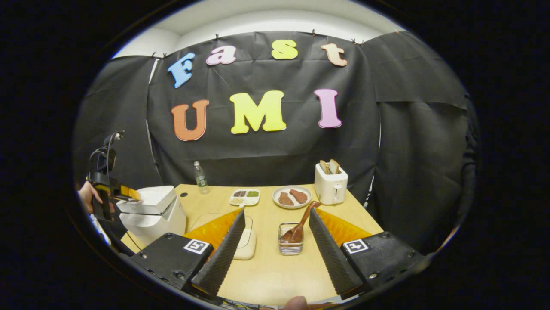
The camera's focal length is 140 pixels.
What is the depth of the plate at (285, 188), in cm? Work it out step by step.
Real size ≈ 20.3 cm
Opposite edges: (272, 197), (311, 197)
Apparent size = 311 − 272 = 39 px
Depth = focal length × real size / apparent size = 140 × 20.3 / 39 = 72.9 cm
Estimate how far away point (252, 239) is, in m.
0.389
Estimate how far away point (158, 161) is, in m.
0.783
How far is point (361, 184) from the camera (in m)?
0.993
